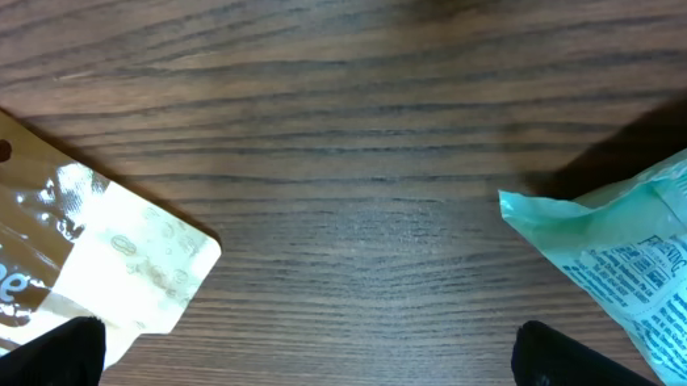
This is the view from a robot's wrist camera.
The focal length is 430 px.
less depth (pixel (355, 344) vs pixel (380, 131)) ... pixel (380, 131)
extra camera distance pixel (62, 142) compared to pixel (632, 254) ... 32 mm
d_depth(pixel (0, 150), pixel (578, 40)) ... 30 mm
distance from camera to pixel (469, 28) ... 107 mm
